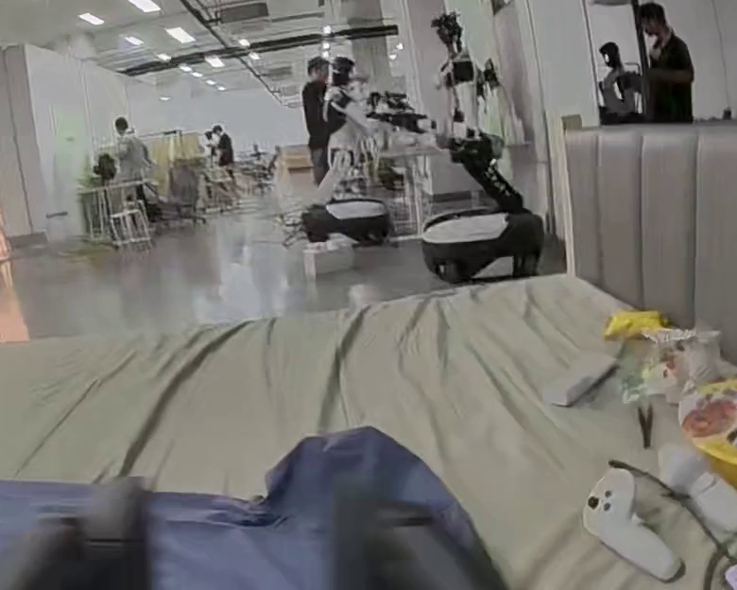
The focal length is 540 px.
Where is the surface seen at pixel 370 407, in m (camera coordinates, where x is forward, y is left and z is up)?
(0.788, -0.007, -0.165)

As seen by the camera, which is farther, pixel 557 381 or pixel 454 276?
pixel 454 276

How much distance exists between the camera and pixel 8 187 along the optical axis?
6099 mm

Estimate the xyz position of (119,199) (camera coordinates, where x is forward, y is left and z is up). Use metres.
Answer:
(5.823, 2.940, 1.130)

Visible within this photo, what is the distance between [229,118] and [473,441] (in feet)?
24.11

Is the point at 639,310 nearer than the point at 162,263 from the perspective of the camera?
Yes

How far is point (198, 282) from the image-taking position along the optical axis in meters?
3.91

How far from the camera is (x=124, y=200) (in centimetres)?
564.8

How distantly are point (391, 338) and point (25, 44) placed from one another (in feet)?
24.83

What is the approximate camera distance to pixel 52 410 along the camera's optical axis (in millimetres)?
799

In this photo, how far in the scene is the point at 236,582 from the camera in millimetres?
456

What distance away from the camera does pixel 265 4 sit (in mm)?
7169

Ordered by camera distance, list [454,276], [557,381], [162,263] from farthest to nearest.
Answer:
1. [162,263]
2. [454,276]
3. [557,381]

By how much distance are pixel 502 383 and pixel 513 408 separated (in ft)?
0.26

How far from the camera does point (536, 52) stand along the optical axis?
10.996 ft

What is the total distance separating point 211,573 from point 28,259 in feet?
21.55

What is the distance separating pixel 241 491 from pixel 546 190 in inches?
139.34

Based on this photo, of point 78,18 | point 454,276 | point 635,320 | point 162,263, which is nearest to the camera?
point 635,320

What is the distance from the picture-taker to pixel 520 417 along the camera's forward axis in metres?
0.72

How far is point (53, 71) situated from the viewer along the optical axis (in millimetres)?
6269

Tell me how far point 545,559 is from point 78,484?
0.55 metres

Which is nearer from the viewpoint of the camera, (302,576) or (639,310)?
(302,576)

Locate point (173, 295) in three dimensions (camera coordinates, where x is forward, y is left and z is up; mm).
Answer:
(3616, 1373, -12)
